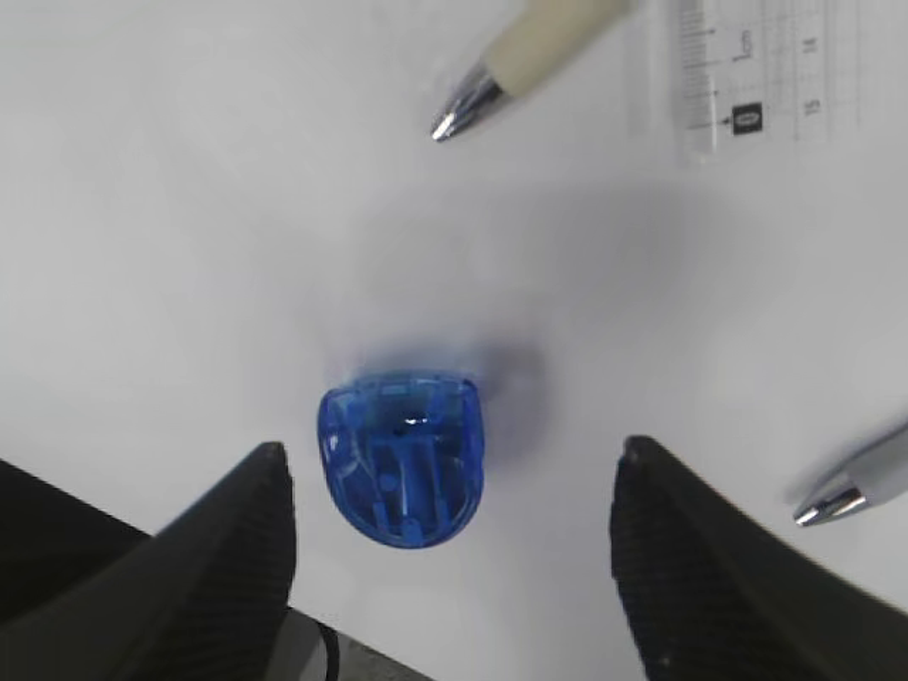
- Does the grey pen at (871, 478) need moving right or left to be centred horizontally in the frame?
- left
- Compared to the grey pen at (871, 478), is the blue translucent pencil sharpener at (402, 446) more to the left or to the right in this photo?
- left
- Quick one: the blue translucent pencil sharpener at (402, 446) narrower than 0.85 inches? Yes or no?
- no
